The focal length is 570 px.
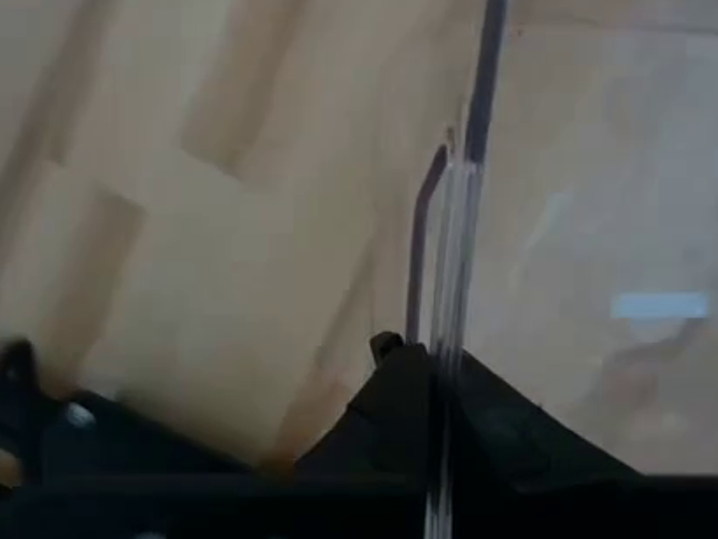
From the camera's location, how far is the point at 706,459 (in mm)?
245

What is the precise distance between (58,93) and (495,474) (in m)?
0.233

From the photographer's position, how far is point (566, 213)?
0.232m

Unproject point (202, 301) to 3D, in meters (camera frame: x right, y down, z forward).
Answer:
(-0.065, 0.013, 0.239)

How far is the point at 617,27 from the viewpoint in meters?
0.220

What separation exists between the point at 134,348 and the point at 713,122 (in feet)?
0.841

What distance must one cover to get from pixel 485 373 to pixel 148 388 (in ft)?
0.635

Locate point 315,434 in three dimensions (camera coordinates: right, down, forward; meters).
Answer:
(-0.019, 0.072, 0.247)

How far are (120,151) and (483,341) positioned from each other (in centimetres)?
16.9

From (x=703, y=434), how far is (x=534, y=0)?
0.652 ft

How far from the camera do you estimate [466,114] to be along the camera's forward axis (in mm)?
227

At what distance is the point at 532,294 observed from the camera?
0.780 feet

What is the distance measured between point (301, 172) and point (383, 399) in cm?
16.6

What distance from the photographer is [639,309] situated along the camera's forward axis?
0.236 metres

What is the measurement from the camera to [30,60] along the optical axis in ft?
0.750

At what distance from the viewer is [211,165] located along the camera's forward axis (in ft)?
0.761

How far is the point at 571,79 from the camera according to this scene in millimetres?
224

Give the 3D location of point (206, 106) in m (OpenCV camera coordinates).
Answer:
(-0.061, -0.065, 0.229)
